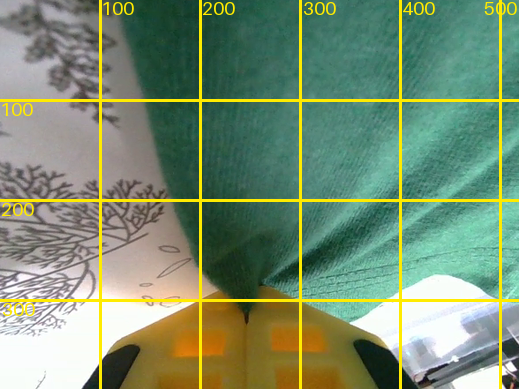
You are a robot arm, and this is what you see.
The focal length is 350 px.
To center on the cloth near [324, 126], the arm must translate right.
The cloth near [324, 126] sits 2.2 inches from the camera.
